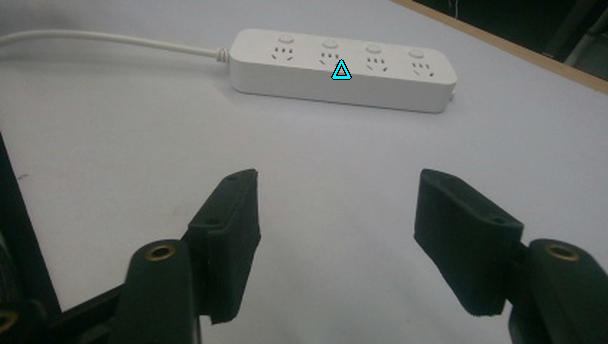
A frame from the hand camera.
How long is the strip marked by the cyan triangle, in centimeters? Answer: 19.4 cm
